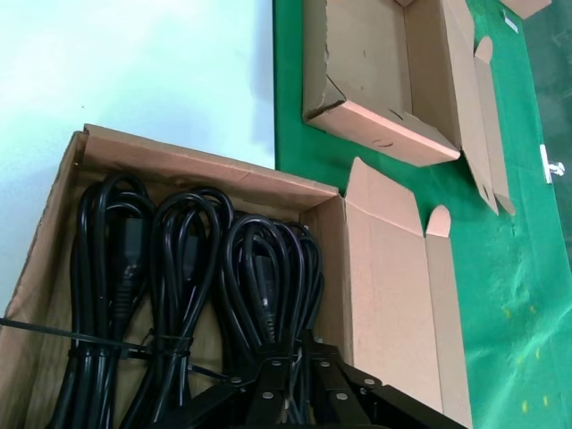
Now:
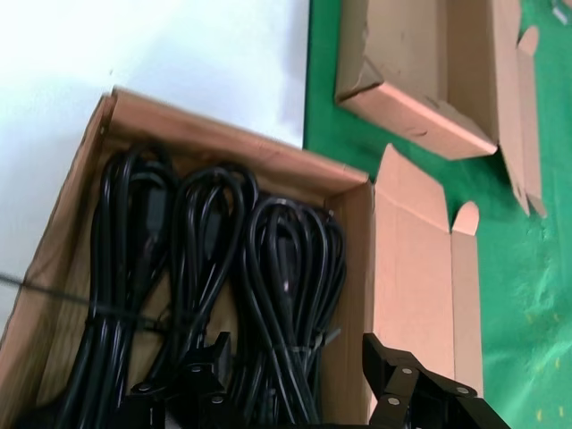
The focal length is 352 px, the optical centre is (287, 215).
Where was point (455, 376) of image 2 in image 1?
[438, 375]
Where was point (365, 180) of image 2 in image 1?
[336, 193]
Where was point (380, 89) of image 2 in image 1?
[343, 107]
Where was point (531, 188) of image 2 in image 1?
[498, 187]
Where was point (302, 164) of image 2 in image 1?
[274, 183]
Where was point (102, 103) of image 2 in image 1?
[74, 140]
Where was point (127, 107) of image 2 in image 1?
[99, 142]
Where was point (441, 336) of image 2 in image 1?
[422, 338]
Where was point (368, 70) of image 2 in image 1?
[332, 89]
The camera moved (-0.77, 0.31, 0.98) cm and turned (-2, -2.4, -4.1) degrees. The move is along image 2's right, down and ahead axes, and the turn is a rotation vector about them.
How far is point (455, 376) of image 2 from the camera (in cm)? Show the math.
Same point in image 1: (438, 375)
Lens distortion: small
Corrected for the turn = (438, 375) rotated by (2, 2.4, 4.1) degrees = (442, 374)
Shift in x = 442 − 455 = -13 px
Pixels from centre = 442 − 287 = 155 px
Depth = (focal length × move right − pixels from centre × move ahead) / shift = (352 × (-0.77) − 155 × 0.98) / (-13) = (-271.04 − 151.9) / (-13) = -422.94 / (-13) = 32.5 cm
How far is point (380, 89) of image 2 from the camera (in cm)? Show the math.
Same point in image 1: (343, 107)
Lens distortion: small
Corrected for the turn = (343, 107) rotated by (2, 2.4, 4.1) degrees = (367, 97)
Shift in x = 367 − 380 = -13 px
Pixels from centre = 367 − 287 = 80 px
Depth = (focal length × move right − pixels from centre × move ahead) / shift = (352 × (-0.77) − 80 × 0.98) / (-13) = (-271.04 − 78.4) / (-13) = -349.44 / (-13) = 26.9 cm
